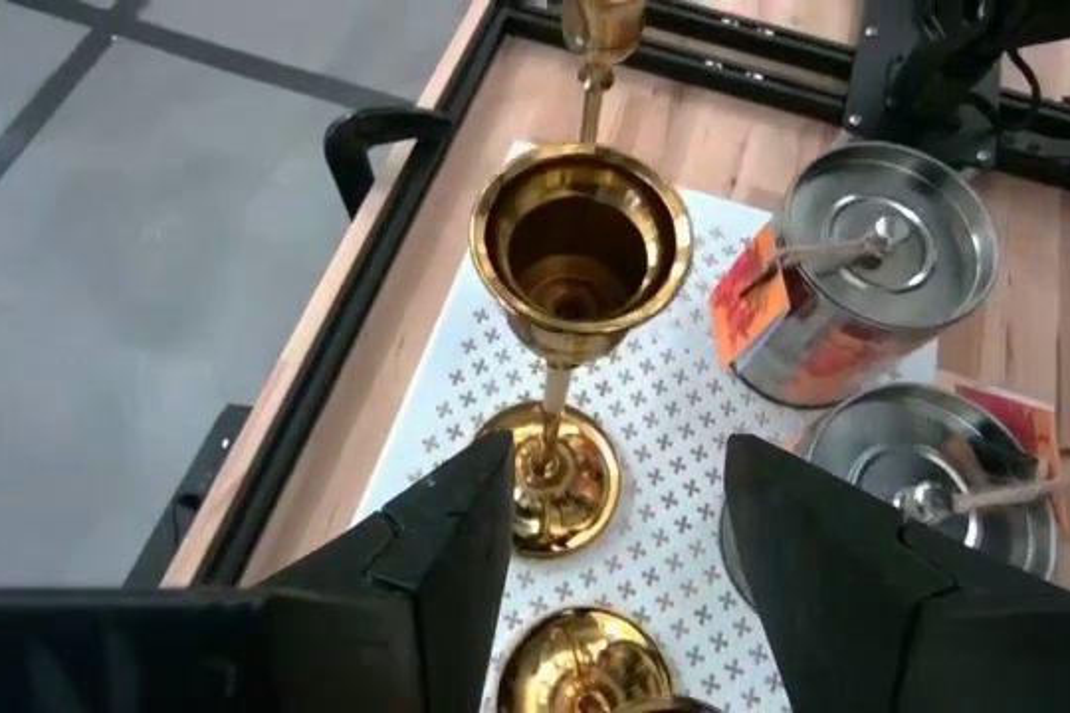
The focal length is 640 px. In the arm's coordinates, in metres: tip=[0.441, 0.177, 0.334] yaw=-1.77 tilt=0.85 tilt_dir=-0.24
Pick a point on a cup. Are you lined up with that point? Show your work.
Cup: pixel (585, 664)
Where the gripper would land if lowered straight down: (579, 608)
Offset right in the picture ≈ 0.001 m
Offset up in the picture ≈ -0.020 m
Picture right, in the arm's axes = (cos(yaw), sin(yaw)) = (cos(-1.77), sin(-1.77)) = (-0.198, -0.980)
Picture up, in the arm's axes = (-sin(yaw), cos(yaw)) = (0.980, -0.198)
Move = offset right × picture right + offset up × picture up = 0.001 × (-0.198, -0.980) + (-0.020) × (0.980, -0.198) = (-0.020, 0.003) m
Target = tip + move = (0.441, 0.177) + (-0.020, 0.003) = (0.421, 0.180) m
Distance to move = √((-0.020)² + 0.003²) = 0.02022 m
Lined up (within 0.02 m)? 0.02022 ≥ 0.02, so no
